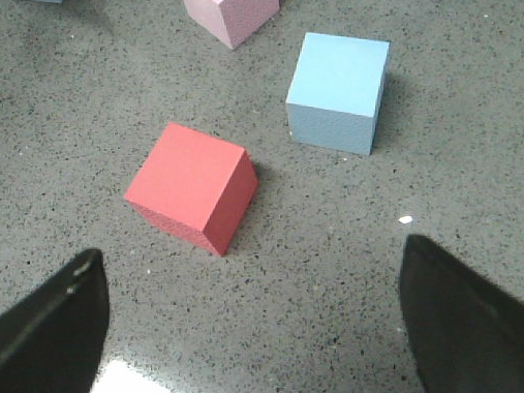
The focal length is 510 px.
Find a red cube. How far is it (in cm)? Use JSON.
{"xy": [193, 188], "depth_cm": 32.5}
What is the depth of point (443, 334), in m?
0.093
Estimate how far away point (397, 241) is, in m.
0.348
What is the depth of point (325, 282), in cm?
34.4
